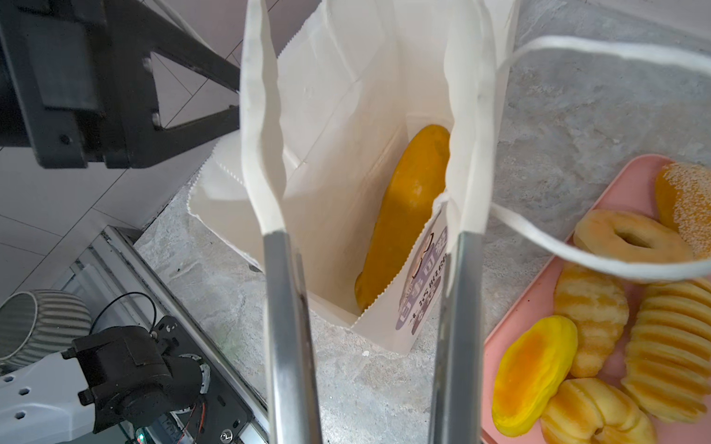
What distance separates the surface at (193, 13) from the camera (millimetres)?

533 millimetres

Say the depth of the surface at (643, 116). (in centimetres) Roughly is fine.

41 centimetres

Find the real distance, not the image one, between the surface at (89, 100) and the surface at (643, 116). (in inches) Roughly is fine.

22 inches

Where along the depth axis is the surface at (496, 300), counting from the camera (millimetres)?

367 millimetres

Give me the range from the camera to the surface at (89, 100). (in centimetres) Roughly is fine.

13 centimetres

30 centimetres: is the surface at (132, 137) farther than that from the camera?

no

